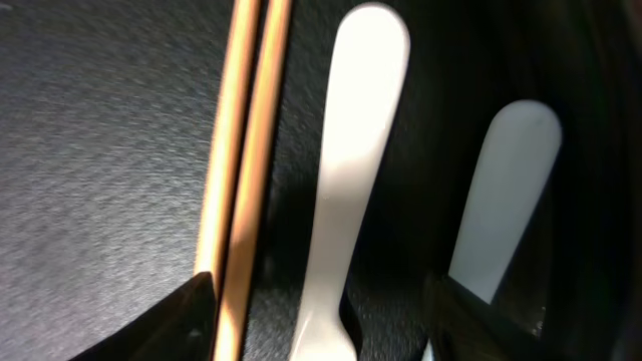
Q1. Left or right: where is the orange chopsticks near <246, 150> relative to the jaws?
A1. left

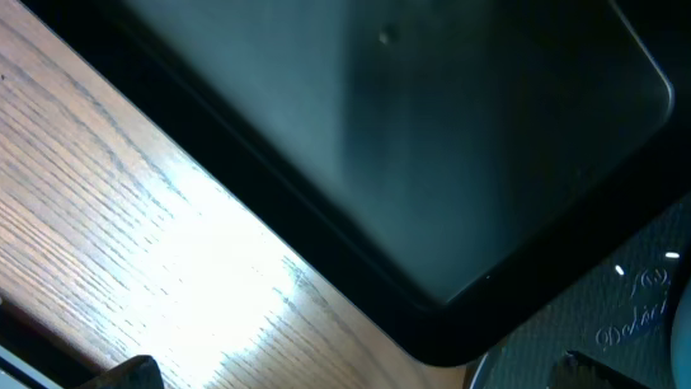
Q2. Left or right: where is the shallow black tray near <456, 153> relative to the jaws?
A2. right

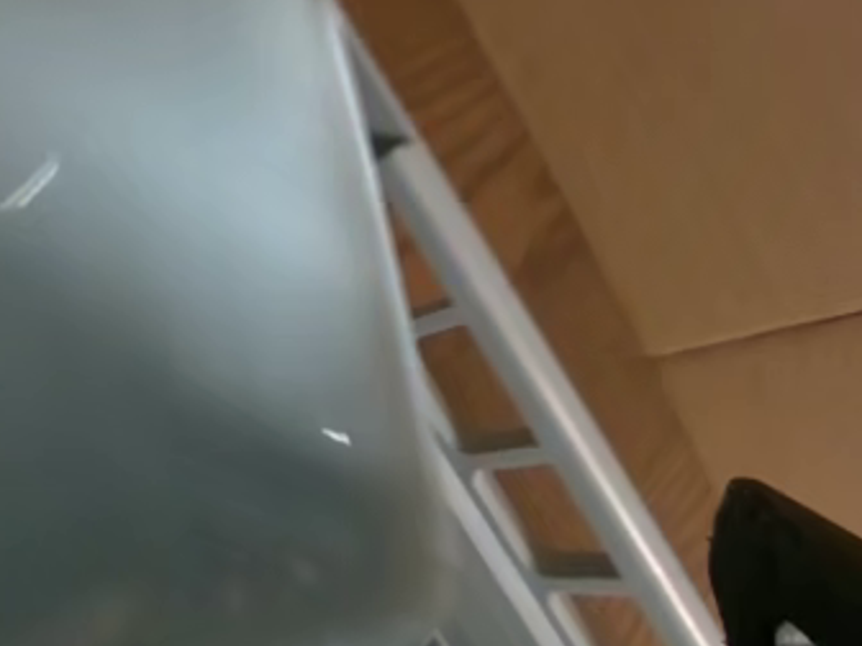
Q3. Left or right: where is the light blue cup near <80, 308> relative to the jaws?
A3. left

